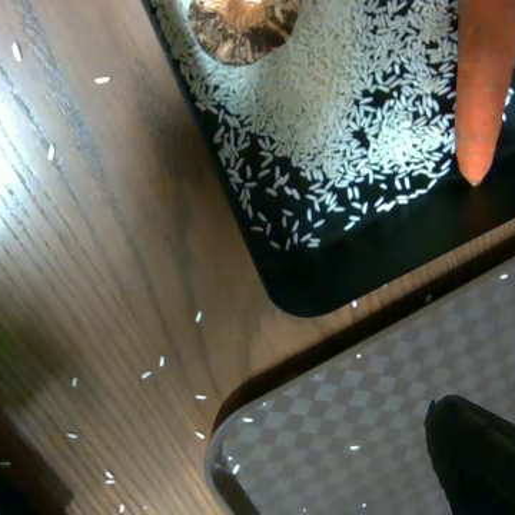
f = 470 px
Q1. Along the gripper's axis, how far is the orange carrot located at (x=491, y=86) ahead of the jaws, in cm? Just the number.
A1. 14.9

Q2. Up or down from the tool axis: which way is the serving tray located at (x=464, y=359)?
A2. down

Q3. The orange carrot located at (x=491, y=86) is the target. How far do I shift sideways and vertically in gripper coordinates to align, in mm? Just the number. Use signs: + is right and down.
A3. (126, -51)

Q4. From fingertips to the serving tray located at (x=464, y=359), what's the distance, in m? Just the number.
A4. 0.257

